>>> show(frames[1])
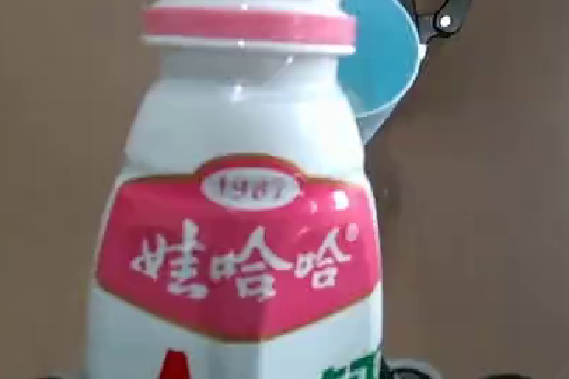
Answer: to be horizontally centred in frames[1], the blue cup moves left.
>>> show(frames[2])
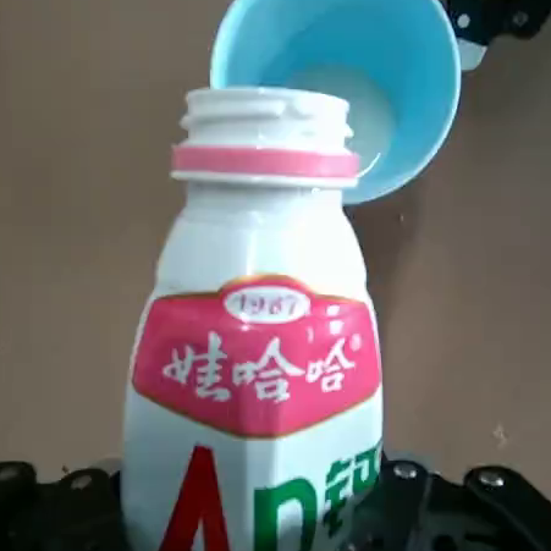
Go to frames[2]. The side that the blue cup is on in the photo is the right.
